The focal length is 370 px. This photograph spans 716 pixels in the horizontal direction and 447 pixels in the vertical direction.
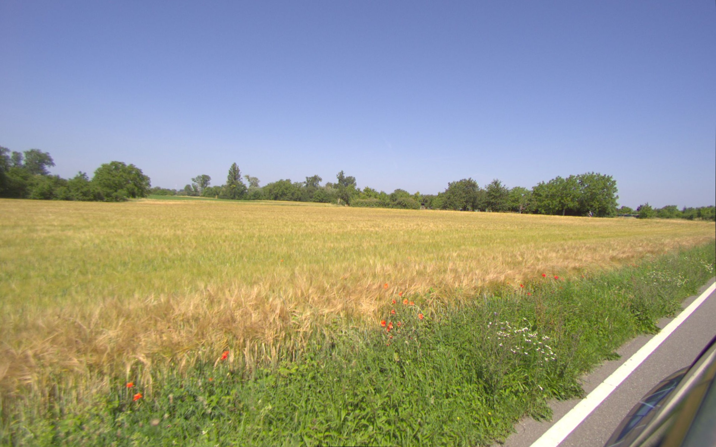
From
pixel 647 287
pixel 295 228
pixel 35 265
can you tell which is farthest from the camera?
pixel 295 228

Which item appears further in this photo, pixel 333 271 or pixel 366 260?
pixel 366 260

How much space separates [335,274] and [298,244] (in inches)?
250

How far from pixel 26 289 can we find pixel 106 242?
6.30 m

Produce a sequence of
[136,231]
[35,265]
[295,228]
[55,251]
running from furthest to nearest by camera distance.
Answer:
[295,228] → [136,231] → [55,251] → [35,265]

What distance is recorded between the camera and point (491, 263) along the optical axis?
30.8 feet

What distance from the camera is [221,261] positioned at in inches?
362

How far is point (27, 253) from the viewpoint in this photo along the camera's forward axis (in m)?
8.93

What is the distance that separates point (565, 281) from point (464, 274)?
192 cm

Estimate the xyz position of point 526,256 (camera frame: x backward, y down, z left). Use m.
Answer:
(-10.84, 1.06, -5.08)

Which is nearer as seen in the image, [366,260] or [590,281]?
[590,281]

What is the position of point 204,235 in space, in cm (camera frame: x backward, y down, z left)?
(-1372, 59, 551)

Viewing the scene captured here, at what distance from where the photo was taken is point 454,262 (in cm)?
892

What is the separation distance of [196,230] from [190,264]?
8.25 m

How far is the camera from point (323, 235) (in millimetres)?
16661

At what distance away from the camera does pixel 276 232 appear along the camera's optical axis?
52.6ft

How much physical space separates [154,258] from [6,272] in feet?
8.76

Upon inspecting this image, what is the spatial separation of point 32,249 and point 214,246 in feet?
15.5

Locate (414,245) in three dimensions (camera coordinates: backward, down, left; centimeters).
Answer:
(-1426, 98, -234)

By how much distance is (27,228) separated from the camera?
14.4 m

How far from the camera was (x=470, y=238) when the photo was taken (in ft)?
60.0

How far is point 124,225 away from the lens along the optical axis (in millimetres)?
16936

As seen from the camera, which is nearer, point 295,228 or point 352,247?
point 352,247
